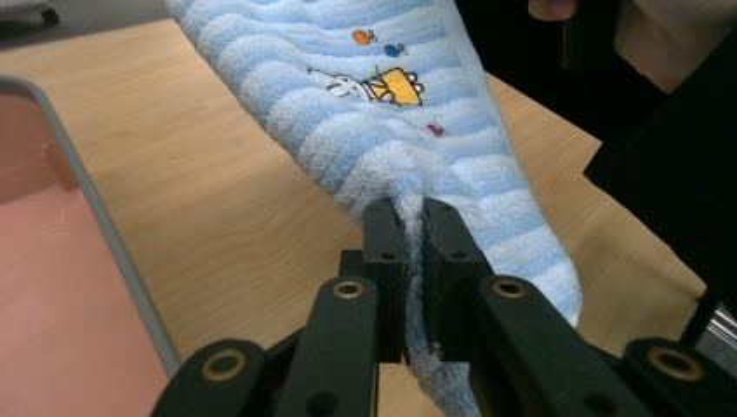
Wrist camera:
How far away from the viewer does the point at (157, 296) sit? A rough figure will do.
24 centimeters.

How far from the point at (492, 324) is the point at (174, 310)? A rough figure will do.
Somewhere around 23 centimeters.

From where the camera sits, does the point at (53, 91) lie nearer than the point at (458, 249)? True or false?
false

I'd like the distance from the camera to the point at (492, 324). A rough figure will do.
6 centimeters, roughly.

Which is the far one, the point at (174, 310) or the point at (105, 51)?
The point at (105, 51) sits farther back.

How far off is the point at (230, 320) from whoever took this picture? A rough figure will do.
Looks like 23 centimeters.

